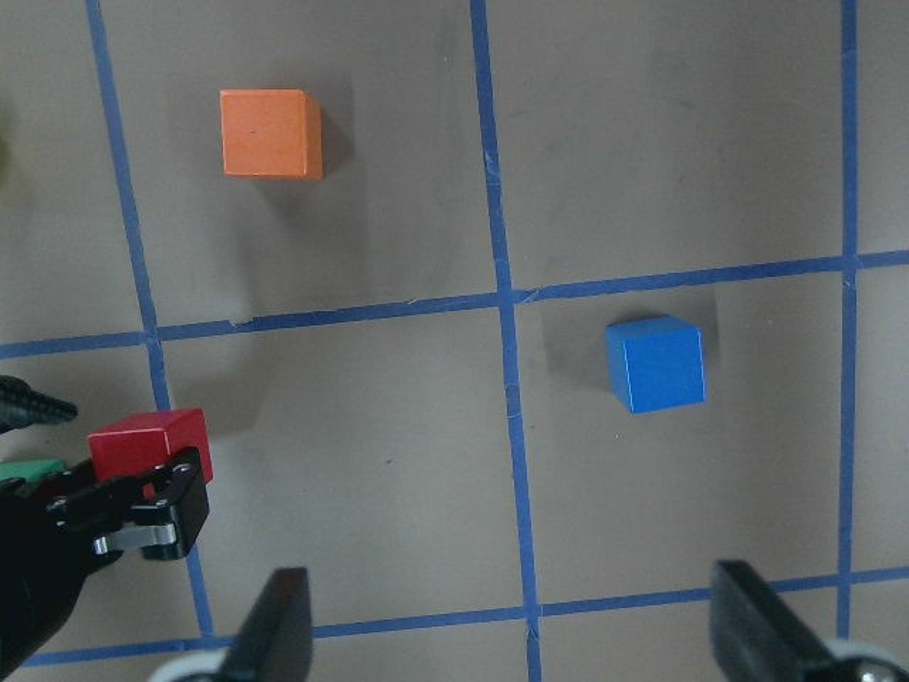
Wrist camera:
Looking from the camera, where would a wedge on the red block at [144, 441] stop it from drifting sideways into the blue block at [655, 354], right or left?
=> right
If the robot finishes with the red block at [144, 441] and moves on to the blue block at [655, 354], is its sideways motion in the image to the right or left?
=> right
